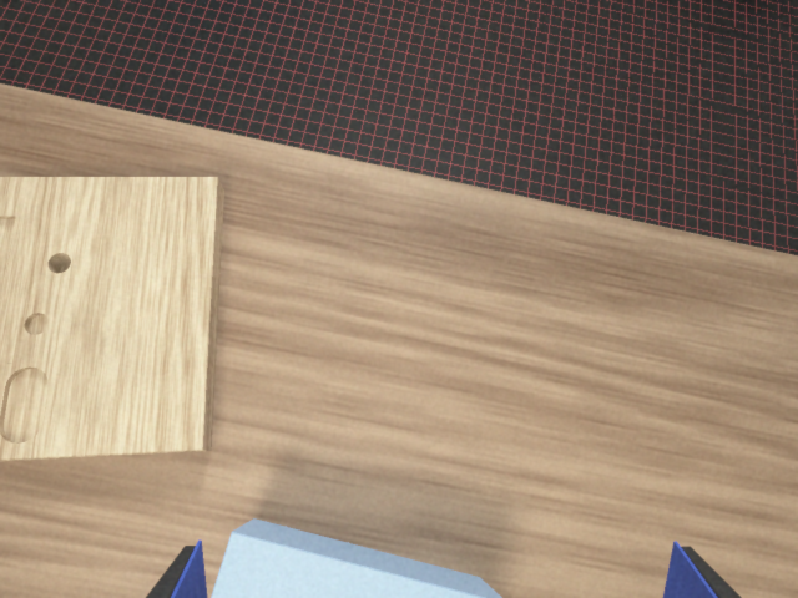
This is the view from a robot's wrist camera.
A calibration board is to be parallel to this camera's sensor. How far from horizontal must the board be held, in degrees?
18°
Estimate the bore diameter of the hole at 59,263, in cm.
1.1 cm
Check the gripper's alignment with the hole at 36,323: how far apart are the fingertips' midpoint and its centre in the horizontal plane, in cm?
18.4 cm
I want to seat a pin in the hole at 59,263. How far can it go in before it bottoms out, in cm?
1.2 cm
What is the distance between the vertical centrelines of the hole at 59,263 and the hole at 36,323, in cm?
3.1 cm
